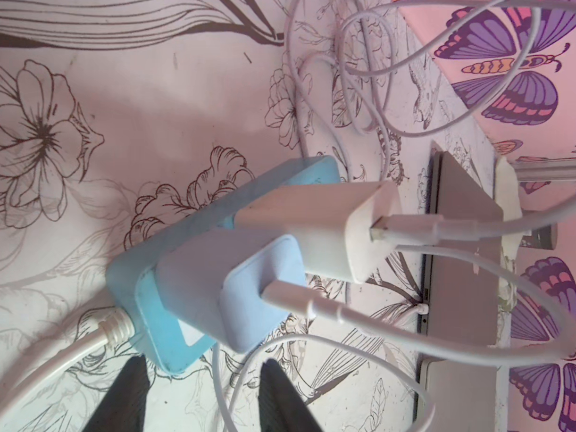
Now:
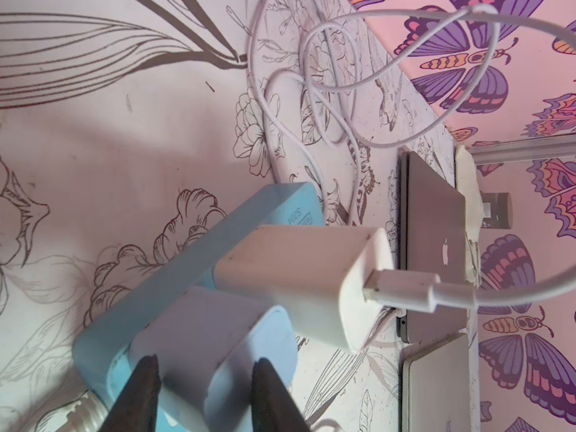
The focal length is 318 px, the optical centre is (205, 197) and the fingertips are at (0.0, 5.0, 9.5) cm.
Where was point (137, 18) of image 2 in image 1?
out of view
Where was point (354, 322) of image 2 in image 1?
[358, 253]
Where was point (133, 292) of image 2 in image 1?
[166, 227]
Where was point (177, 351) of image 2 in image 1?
[197, 265]
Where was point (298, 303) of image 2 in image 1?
[308, 236]
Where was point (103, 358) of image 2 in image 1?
[133, 273]
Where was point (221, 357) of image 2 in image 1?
[236, 262]
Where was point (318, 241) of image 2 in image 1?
[331, 191]
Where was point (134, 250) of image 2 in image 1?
[170, 190]
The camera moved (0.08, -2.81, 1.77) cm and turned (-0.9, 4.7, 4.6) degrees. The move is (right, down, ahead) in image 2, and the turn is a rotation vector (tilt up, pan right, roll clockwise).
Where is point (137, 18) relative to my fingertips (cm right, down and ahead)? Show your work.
Match in image 1: out of view, so can't triangulate
Estimated depth: about 15.8 cm
Right of the camera: about -3.4 cm
Down from the camera: about -8.4 cm
From the fingertips = (right, down, depth) - fingertips = (-3.4, -8.4, 15.8) - (0.0, 5.0, 9.5) = (-3.4, -13.4, 6.3) cm
If I closed now, would that point be between the fingertips? no
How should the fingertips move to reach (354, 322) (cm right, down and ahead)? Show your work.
Match in image 1: (358, 253)
Lens distortion: small
Without the rotation = (358, 253) rotated by (0.9, -4.7, -4.6) degrees = (330, 235)
Disparity in y = 235 - 322 = -87 px
Pixels from centre = 235 - 197 = 38 px
Depth = (focal length * move down - pixels from centre * move ahead) / disparity = (318 * (-2.81) - 38 * 1.77) / (-87) = (-893.58 - 67.26) / (-87) = -960.84 / (-87) = 11.0 cm
Right of the camera: about 5.2 cm
Down from the camera: about 4.1 cm
From the fingertips = (right, down, depth) - fingertips = (5.2, 4.1, 11.0) - (0.0, 5.0, 9.5) = (5.2, -0.9, 1.5) cm
If I closed now, would that point be between the fingertips? no
